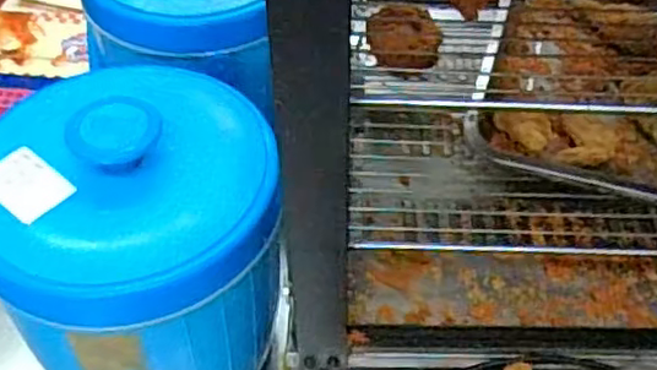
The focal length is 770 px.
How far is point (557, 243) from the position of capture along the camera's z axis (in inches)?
25.95

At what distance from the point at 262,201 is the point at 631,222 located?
33.3 centimetres

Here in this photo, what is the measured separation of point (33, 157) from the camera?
0.547 m

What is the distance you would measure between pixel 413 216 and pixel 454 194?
1.80 inches

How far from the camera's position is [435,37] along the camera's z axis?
0.725 m

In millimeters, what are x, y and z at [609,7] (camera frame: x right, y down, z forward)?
(292, -183, 774)

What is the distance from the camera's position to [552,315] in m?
0.609

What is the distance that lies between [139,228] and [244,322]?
0.122 meters

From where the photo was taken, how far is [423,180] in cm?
69.8

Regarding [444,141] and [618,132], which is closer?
[618,132]

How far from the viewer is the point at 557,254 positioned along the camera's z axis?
0.639 m

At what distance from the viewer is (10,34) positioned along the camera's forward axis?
2.951 feet

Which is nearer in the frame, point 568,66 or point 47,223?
point 47,223

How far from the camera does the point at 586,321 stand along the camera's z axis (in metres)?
0.606

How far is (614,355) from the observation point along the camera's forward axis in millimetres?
592

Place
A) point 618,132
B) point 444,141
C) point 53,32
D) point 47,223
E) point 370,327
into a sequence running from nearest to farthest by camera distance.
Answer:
point 47,223
point 370,327
point 618,132
point 444,141
point 53,32

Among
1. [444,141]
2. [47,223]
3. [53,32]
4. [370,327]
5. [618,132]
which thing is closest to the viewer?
[47,223]

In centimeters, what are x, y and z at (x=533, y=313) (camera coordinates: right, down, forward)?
(16.3, 10.1, 61.0)

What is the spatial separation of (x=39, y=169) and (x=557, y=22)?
1.685 feet

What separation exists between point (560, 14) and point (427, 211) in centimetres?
27.2

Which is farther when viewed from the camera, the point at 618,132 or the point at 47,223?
the point at 618,132

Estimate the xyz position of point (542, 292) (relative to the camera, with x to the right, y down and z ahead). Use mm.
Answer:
(173, 86, 619)

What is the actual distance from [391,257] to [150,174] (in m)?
0.210
